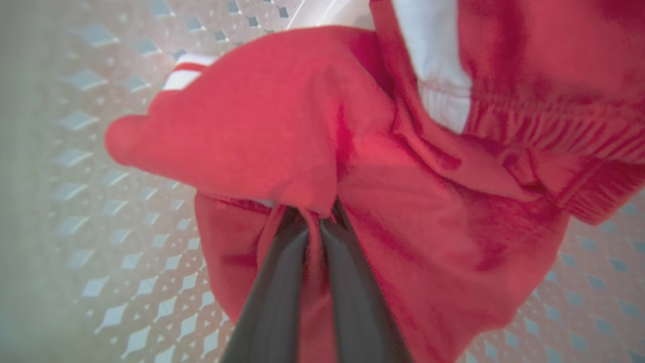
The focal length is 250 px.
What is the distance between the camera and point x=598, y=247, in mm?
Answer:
Depth: 112mm.
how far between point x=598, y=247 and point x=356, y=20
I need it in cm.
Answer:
roughly 17.2cm
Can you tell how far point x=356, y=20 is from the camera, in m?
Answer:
I'd estimate 0.144m.
